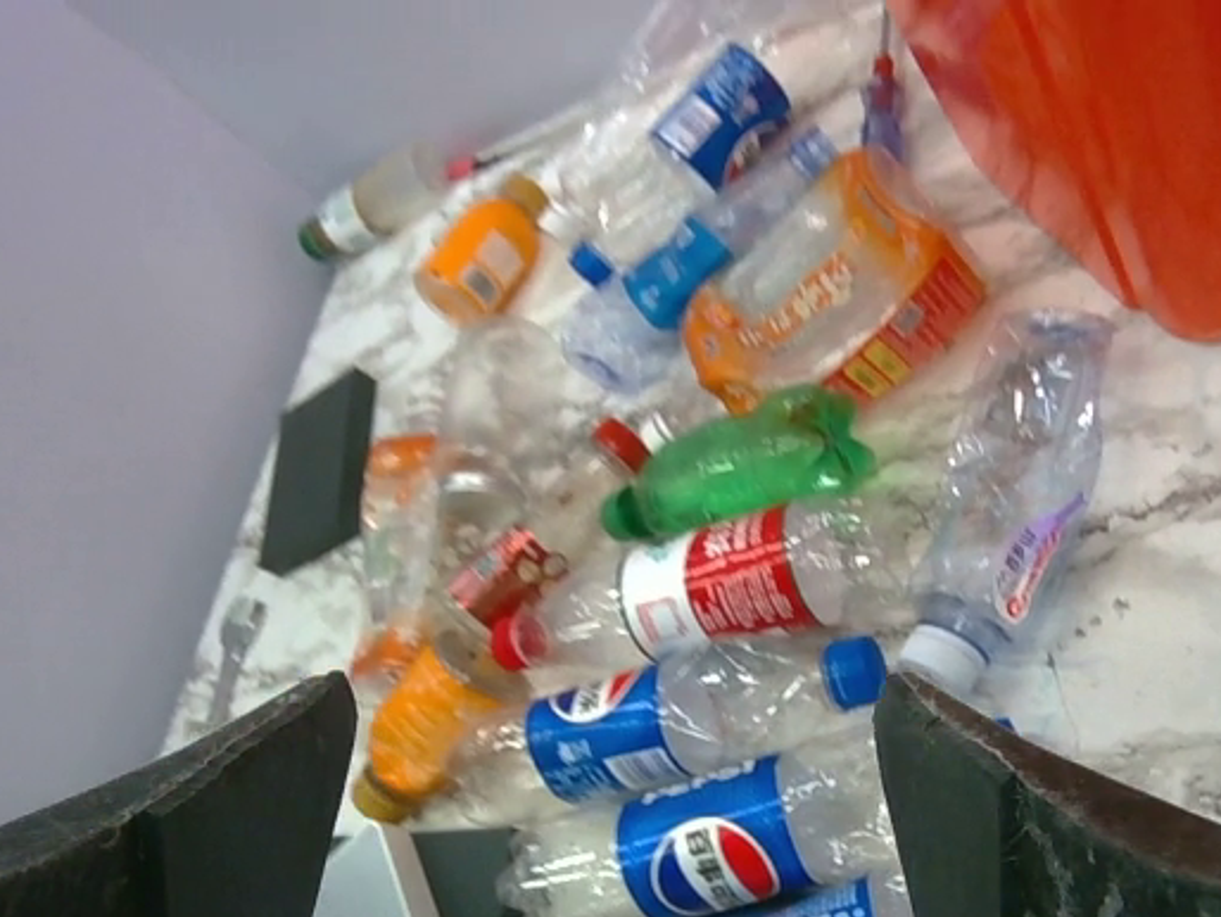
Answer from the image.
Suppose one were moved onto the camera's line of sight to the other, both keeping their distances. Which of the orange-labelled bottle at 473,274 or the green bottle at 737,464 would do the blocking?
The green bottle.
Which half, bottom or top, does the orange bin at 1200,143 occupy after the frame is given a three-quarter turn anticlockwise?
Bottom.
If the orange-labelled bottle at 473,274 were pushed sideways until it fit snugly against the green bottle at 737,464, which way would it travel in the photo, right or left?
Right.
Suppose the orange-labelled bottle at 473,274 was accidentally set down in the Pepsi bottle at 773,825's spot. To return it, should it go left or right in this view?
Left.
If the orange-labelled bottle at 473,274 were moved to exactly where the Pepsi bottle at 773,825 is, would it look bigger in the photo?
Yes.
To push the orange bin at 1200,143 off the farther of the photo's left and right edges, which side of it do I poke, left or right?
Right.
